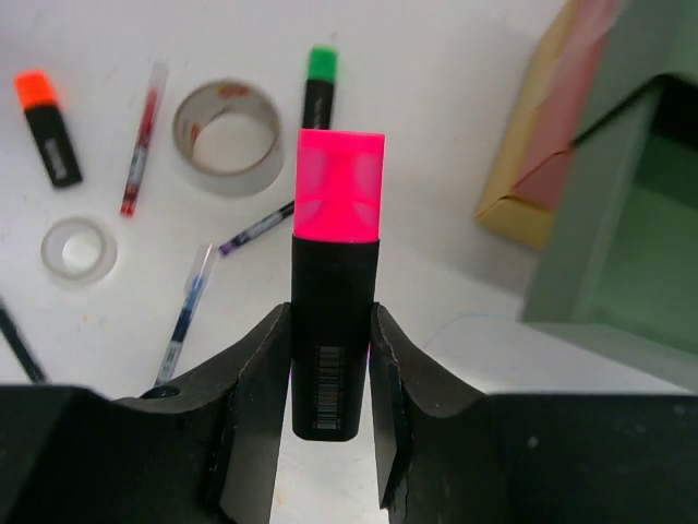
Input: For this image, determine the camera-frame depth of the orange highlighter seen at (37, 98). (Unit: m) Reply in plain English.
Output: Roughly 0.358 meters from the viewpoint.
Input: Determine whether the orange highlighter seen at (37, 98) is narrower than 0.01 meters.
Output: No
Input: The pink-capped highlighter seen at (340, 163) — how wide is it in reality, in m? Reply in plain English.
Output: The pink-capped highlighter seen at (340, 163): about 0.026 meters.
